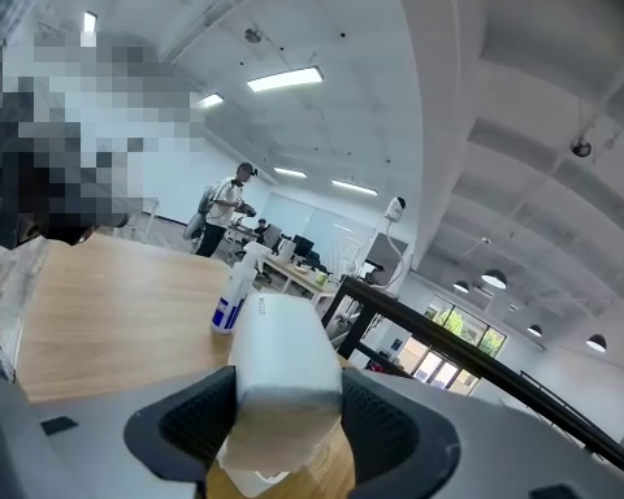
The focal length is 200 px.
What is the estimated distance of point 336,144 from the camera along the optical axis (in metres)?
4.553

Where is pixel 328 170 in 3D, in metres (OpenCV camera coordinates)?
(0.526, -2.430, 5.996)

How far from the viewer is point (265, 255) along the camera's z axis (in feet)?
1.435

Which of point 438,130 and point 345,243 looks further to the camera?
point 345,243

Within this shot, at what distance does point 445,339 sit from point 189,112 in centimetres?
619.9

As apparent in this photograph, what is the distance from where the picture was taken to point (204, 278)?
69.7cm

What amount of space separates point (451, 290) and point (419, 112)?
4.979 meters

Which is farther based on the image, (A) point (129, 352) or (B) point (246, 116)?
(B) point (246, 116)

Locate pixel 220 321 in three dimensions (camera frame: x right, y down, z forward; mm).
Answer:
(-225, 176, 429)

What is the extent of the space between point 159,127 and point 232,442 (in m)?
5.873

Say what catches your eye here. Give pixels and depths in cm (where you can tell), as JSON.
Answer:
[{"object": "tissue pack", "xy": [282, 348], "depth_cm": 8.8}, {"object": "holder", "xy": [252, 476]}]

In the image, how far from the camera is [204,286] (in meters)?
0.632

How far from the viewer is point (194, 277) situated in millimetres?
660

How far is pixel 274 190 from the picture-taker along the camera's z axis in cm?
655.9

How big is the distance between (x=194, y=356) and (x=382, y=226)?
17.787 feet

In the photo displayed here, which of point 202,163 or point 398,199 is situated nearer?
point 398,199

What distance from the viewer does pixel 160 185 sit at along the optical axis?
4.034 m

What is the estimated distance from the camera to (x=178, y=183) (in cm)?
440.5
